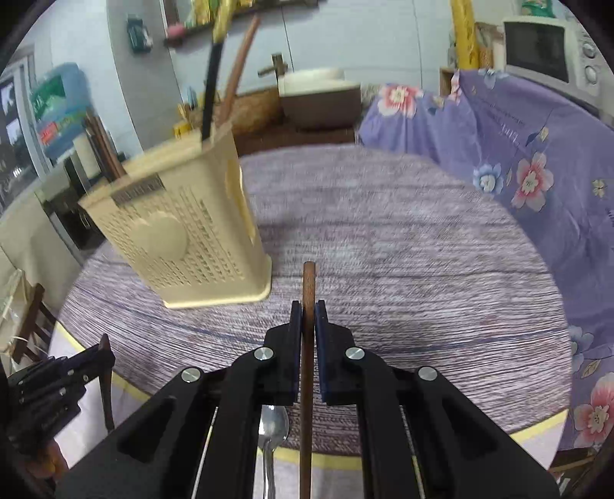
Judging by depth only, is the surface at x=450, y=221 nearer to the viewer than the brown chopstick at pixel x=308, y=284? Yes or no?
no
Judging by depth only, is the surface at x=421, y=215 nearer to the viewer than the steel spoon at pixel x=273, y=426? Yes or no?
no
Judging by depth only, is the surface at x=476, y=266 nearer to the viewer than the surface at x=277, y=425? Yes or no?
no
Please determine how far apart the brown chopstick at pixel x=308, y=284 and the steel spoon at pixel x=273, y=426 are. In millimetres, please. Tell me briefly.
Somewhere around 114 mm.
